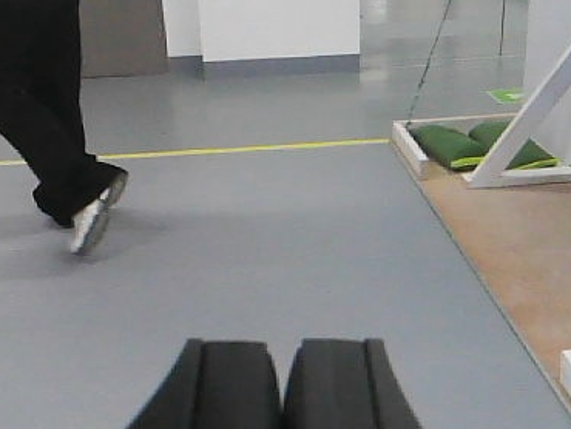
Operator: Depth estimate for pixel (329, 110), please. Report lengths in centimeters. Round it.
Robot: Pixel (329, 110) sits about 377 cm away.
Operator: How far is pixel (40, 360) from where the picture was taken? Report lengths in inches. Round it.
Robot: 71 in, roughly.
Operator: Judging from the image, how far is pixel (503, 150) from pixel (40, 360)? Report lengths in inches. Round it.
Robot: Estimated: 65 in.
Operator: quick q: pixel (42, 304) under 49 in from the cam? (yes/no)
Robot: no
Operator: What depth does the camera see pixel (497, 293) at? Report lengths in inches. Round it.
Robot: It's about 78 in away.
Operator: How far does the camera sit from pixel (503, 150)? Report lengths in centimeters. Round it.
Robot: Estimated at 262 cm.
